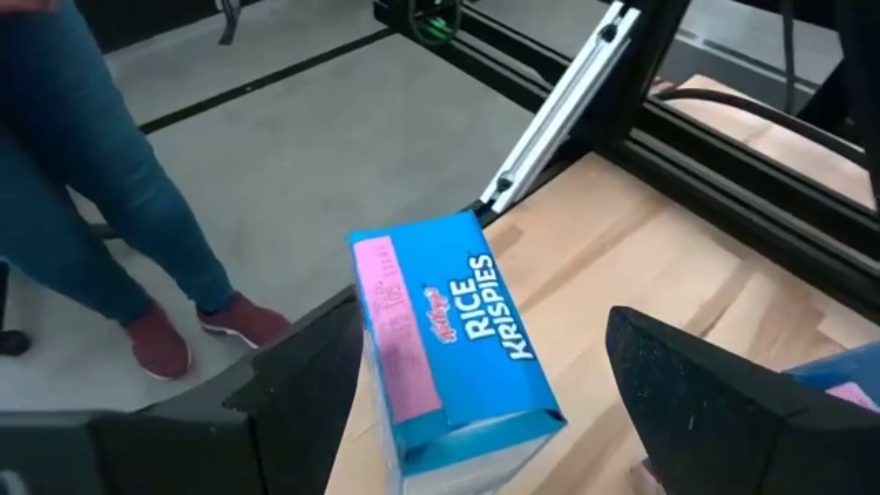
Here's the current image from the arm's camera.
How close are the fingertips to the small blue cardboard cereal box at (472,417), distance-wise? about 2.3 centimetres
